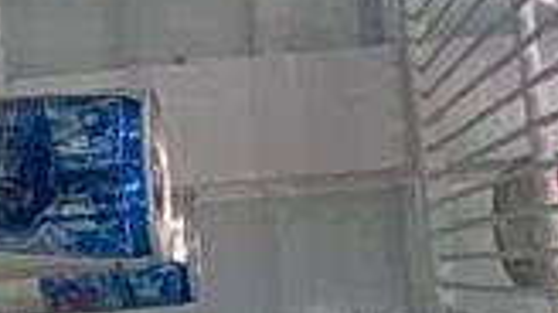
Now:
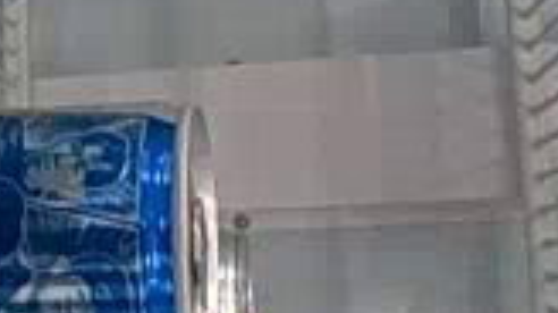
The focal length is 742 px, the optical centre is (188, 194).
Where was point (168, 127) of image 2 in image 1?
[136, 103]
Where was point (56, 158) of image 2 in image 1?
[68, 123]
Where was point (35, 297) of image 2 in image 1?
[59, 210]
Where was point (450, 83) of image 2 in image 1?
[359, 75]
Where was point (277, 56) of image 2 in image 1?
[216, 56]
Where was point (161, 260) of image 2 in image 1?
[136, 185]
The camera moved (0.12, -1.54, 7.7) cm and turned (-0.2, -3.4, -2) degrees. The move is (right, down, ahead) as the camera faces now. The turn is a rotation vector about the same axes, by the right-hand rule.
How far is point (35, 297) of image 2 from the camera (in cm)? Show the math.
In image 1: (59, 210)
Lens distortion: small
With the camera's turn undone = (59, 210) rotated by (0.2, 3.4, 2) degrees = (104, 204)
Parallax in y = 204 - 297 = -93 px
Pixels from centre = 204 - 194 = 10 px
Depth = (focal length * move down - pixels from centre * move ahead) / parallax = (742 * (-1.54) - 10 * 7.7) / (-93) = (-1142.68 - 77) / (-93) = -1219.68 / (-93) = 13.1 cm
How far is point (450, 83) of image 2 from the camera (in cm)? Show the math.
In image 1: (359, 75)
Lens distortion: small
With the camera's turn undone = (359, 75) rotated by (0.2, 3.4, 2) degrees = (410, 77)
Parallax in x = 410 - 450 = -40 px
Pixels from centre = 410 - 188 = 222 px
Depth = (focal length * move right - pixels from centre * move ahead) / parallax = (742 * 0.12 - 222 * 7.7) / (-40) = (89.04 - 1709.4) / (-40) = -1620.36 / (-40) = 40.5 cm
